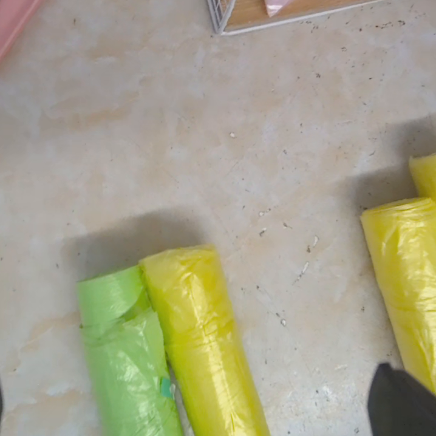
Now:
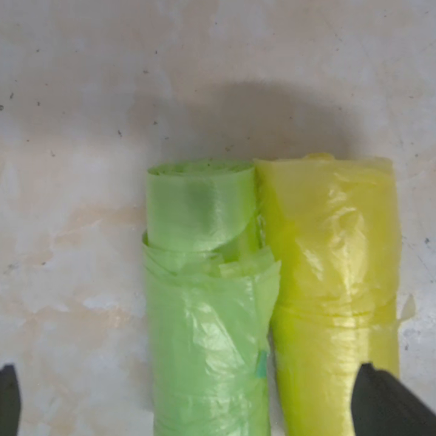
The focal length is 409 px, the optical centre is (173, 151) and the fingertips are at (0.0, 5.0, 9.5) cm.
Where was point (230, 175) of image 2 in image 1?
[123, 271]
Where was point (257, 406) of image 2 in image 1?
[168, 417]
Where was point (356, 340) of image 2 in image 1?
[211, 350]
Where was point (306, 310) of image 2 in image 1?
[181, 341]
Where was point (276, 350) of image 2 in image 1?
[175, 378]
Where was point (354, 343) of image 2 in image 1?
[210, 352]
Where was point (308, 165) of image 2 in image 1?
[163, 255]
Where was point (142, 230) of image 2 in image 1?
[79, 324]
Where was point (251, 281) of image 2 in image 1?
[141, 327]
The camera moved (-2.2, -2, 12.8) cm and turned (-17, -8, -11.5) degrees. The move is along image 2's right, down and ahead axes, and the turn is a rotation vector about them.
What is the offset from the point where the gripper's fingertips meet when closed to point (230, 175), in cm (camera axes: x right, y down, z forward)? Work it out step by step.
Match in image 1: (123, 271)
Lens distortion: small
Without the rotation = (123, 271) rotated by (17, 8, 11.5) degrees = (171, 140)
Parallax in x = 171 - 230 = -59 px
Pixels from centre = 171 - 173 = -2 px
Depth = (focal length * move right - pixels from centre * move ahead) / parallax = (409 * (-2.2) - (-2) * 12.8) / (-59) = (-899.8 - (-25.6)) / (-59) = -874.2 / (-59) = 14.8 cm
Right of the camera = (x - centre x) * depth / focal length = (230 - 173) * 14.8 / 409 = 2.1 cm
Down from the camera = (y - centre y) * depth / focal length = (175 - 151) * 14.8 / 409 = 0.9 cm
Offset = (right, down, depth) - fingertips = (2.1, 0.9, 14.8) - (0.0, 5.0, 9.5) = (2.1, -4.1, 5.3) cm
Between the fingers? no
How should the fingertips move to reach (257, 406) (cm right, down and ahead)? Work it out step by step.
Match in image 1: (168, 417)
Lens distortion: small
Without the rotation = (168, 417) rotated by (17, 8, 11.5) degrees = (187, 269)
Parallax in y = 269 - 406 = -137 px
Pixels from centre = 269 - 151 = 118 px
Depth = (focal length * move down - pixels from centre * move ahead) / parallax = (409 * (-2) - 118 * 12.8) / (-137) = (-818 - 1510.4) / (-137) = -2328.4 / (-137) = 17.0 cm
Right of the camera ≈ 3.5 cm
Down from the camera ≈ 9.9 cm
Offset = (right, down, depth) - fingertips = (3.5, 9.9, 17.0) - (0.0, 5.0, 9.5) = (3.5, 4.9, 7.5) cm
Between the fingers? no
